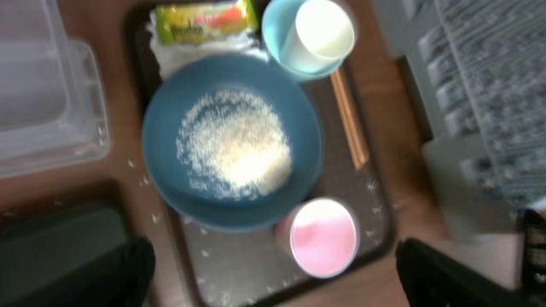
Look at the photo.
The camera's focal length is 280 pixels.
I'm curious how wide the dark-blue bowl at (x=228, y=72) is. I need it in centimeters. 20 centimeters
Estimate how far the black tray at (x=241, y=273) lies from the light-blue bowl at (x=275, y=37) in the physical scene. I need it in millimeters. 304 millimeters
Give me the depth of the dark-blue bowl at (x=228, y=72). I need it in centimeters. 34 centimeters
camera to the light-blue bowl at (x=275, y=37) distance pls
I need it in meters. 0.37 meters
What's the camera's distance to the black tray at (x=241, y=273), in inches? 13 inches
